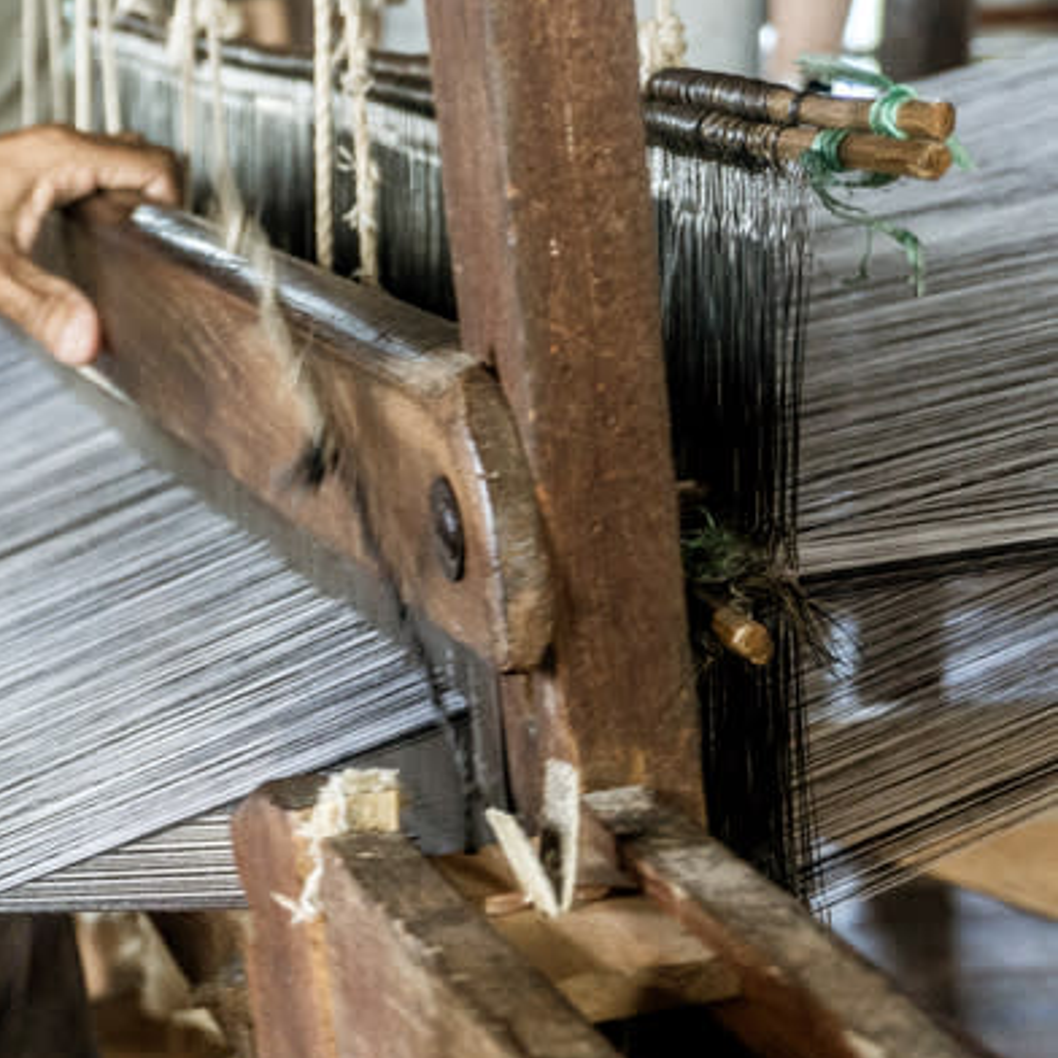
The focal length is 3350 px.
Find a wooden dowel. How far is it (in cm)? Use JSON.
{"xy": [794, 103], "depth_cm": 141.6}
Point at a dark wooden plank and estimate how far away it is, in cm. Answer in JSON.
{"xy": [363, 400], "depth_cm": 151.6}
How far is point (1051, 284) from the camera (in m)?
1.659
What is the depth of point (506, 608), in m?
1.395
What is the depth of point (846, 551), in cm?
152.8
